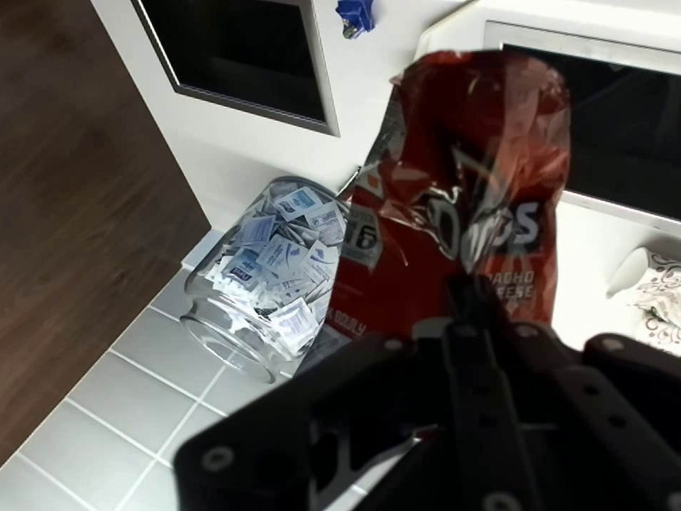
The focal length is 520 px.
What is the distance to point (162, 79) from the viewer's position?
789 millimetres

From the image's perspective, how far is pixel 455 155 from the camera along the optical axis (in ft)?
0.498

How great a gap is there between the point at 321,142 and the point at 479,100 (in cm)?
56.2

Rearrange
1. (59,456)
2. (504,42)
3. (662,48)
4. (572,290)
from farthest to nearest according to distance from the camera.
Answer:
1. (59,456)
2. (572,290)
3. (504,42)
4. (662,48)

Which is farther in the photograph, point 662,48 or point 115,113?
point 115,113

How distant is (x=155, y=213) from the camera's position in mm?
978

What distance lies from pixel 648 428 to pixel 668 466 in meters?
0.013

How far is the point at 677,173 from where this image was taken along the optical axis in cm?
45.0

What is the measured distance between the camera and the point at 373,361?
11.2 centimetres

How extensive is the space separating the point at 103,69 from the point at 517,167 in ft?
2.586

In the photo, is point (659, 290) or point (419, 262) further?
point (659, 290)

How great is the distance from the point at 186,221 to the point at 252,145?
33.0 centimetres

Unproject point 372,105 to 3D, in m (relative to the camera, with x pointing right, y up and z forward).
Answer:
(0.036, 0.171, 0.593)

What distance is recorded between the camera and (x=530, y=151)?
157 mm

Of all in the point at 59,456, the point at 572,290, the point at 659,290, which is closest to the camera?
the point at 659,290

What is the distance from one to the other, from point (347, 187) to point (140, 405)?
0.544m

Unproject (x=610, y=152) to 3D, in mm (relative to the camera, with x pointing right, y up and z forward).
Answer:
(252, 96, 472)

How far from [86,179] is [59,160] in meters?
0.056

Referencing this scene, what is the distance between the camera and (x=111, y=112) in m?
0.823

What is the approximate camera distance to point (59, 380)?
3.031ft

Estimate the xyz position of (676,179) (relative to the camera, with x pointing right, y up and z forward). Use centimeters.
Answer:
(30.4, 6.9, 45.6)

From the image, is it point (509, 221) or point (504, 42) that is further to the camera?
point (504, 42)

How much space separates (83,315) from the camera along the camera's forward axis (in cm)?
91.9
